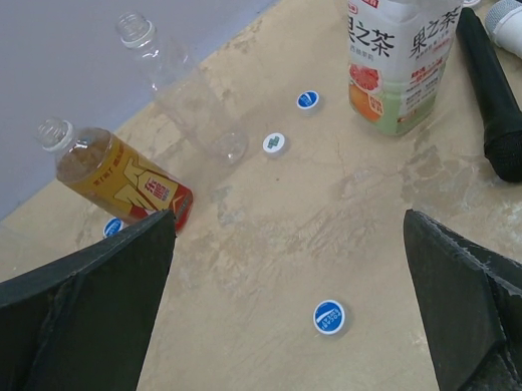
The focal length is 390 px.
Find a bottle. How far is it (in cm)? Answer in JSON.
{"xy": [96, 164], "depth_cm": 35.7}
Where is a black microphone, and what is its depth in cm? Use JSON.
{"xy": [514, 150], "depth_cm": 33.5}
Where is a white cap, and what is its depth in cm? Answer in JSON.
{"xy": [275, 140], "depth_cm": 47.3}
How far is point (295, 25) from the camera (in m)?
0.603
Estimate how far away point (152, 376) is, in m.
0.377
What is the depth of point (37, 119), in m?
0.571
